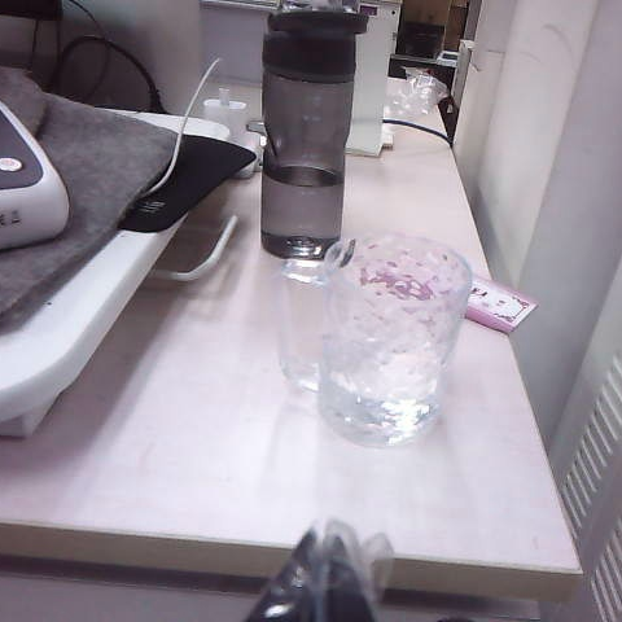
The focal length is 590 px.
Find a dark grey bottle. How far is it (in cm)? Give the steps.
Pixel: (307, 44)
Endpoints: (266, 128), (346, 138)
Span in pixels = sqrt((346 - 266)^2 + (138 - 128)^2) = 81 px
Actual span ≈ 6.2 cm
Depth = focal length * actual span / span in pixels = 590 * 6.2 / 81 = 45.2 cm
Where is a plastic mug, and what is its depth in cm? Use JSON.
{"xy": [373, 314], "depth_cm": 28.1}
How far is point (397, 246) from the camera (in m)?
0.322
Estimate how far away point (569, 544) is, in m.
0.286
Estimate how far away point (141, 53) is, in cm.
70.7
